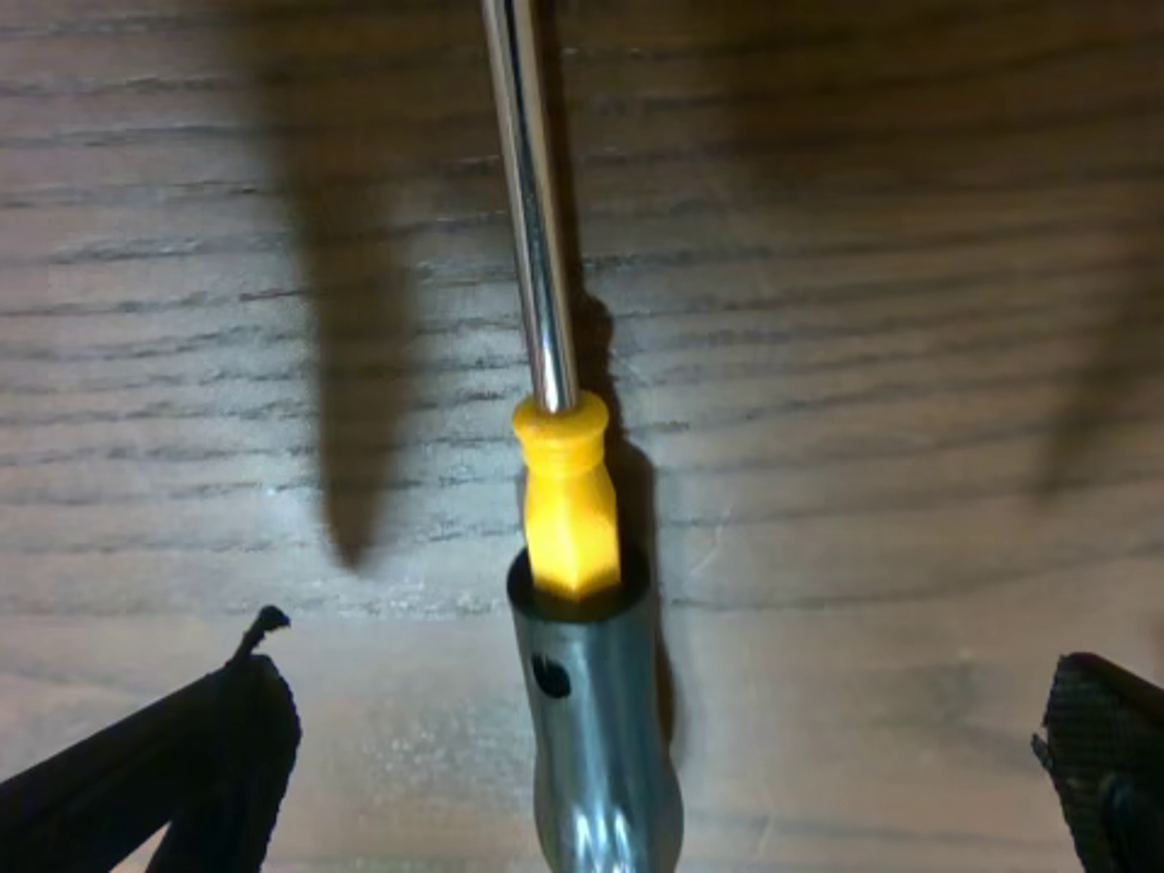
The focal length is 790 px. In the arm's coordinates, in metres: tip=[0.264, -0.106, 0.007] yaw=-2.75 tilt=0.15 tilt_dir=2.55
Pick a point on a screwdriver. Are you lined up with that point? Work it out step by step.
Screwdriver: pixel (580, 585)
Spot straight below the gripper: (656, 676)
Offset right in the picture ≈ -0.008 m
Offset up in the picture ≈ 0.016 m
Picture right, in the arm's axes = (cos(yaw), sin(yaw)) = (cos(-2.75), sin(-2.75)) = (-0.924, -0.382)
Picture up, in the arm's axes = (-sin(yaw), cos(yaw)) = (0.382, -0.924)
Move = offset right × picture right + offset up × picture up = -0.008 × (-0.924, -0.382) + 0.016 × (0.382, -0.924) = (0.014, -0.012) m
Target = tip + move = (0.264, -0.106) + (0.014, -0.012) = (0.278, -0.118) m
Length of the move = √(0.014² + (-0.012)²) = 0.018 m
Lined up (within 0.02 m)? 0.018 < 0.02, so yes
